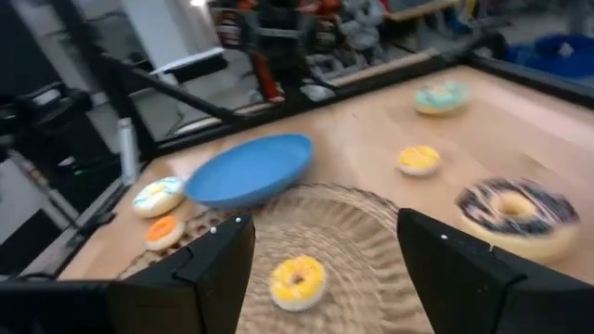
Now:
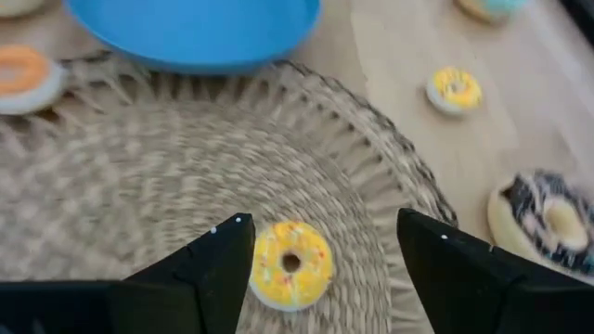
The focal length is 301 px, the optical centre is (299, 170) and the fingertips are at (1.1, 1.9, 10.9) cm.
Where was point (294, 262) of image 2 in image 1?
[301, 280]
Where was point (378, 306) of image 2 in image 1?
[369, 303]
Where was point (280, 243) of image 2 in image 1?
[289, 269]
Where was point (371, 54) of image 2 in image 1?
[361, 163]
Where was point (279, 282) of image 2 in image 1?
[287, 288]
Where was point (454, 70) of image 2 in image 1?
[413, 148]
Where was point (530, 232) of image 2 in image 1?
[479, 219]
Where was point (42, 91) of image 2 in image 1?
[173, 234]
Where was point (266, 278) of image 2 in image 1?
[278, 286]
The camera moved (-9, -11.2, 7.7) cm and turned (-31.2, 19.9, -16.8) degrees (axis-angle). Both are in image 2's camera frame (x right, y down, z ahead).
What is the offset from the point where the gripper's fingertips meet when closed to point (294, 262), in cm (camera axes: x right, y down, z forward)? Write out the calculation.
In image 1: (301, 280)
Lens distortion: small
Without the rotation = (301, 280) rotated by (31.2, -19.9, 16.8) degrees = (185, 92)
Disparity in y = 92 − 262 = -170 px
Pixels from centre = 92 − 170 = -78 px
Depth = (focal length × move down − pixels from centre × move ahead) / disparity = (301 × (-11.2) − (-78) × 7.7) / (-170) = (-3371.2 − (-600.6)) / (-170) = -2770.6 / (-170) = 16.3 cm
Right of the camera = (x − centre x) × depth / focal length = (294 − 299) × 16.3 / 301 = -0.3 cm
Down from the camera = (y − centre y) × depth / focal length = (262 − 170) × 16.3 / 301 = 5.0 cm
From the fingertips = (right, down, depth) − fingertips = (-0.3, 5.0, 16.3) − (1.1, 1.9, 10.9) = (-1.4, 3.1, 5.4) cm
If I closed now, would that point be between the fingertips? no
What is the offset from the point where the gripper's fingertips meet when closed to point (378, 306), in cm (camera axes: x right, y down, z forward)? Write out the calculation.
In image 1: (369, 303)
Lens distortion: small
Without the rotation = (369, 303) rotated by (31.2, -19.9, 16.8) degrees = (246, 130)
Disparity in y = 130 − 306 = -176 px
Pixels from centre = 130 − 170 = -40 px
Depth = (focal length × move down − pixels from centre × move ahead) / disparity = (301 × (-11.2) − (-40) × 7.7) / (-176) = (-3371.2 − (-308)) / (-176) = -3063.2 / (-176) = 17.4 cm
Right of the camera = (x − centre x) × depth / focal length = (378 − 299) × 17.4 / 301 = 4.6 cm
Down from the camera = (y − centre y) × depth / focal length = (306 − 170) × 17.4 / 301 = 7.9 cm
From the fingertips = (right, down, depth) − fingertips = (4.6, 7.9, 17.4) − (1.1, 1.9, 10.9) = (3.5, 6.0, 6.5) cm
If I closed now, would that point be between the fingertips? no
